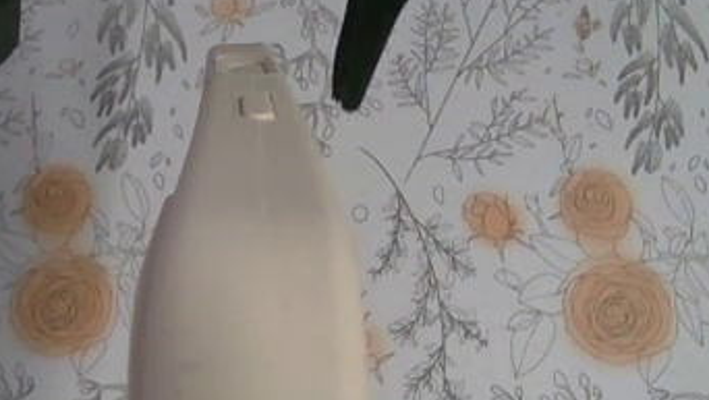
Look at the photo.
Operator: Estimate how far from the lens pixel (707, 237) is.
[a] 18.1 centimetres
[b] 9.4 centimetres
[c] 35.1 centimetres
Robot: [c]
Operator: Estimate how far from the lens pixel (587, 17) is.
[a] 37.5 centimetres
[b] 20.1 centimetres
Robot: [a]
Operator: Estimate the distance that separates pixel (707, 237) and pixel (19, 365).
[a] 36.9 centimetres
[b] 25.8 centimetres
Robot: [b]
Operator: So how far away from us is pixel (305, 61) in this picture?
[a] 16.7 centimetres
[b] 35.9 centimetres
[c] 24.5 centimetres
Robot: [b]
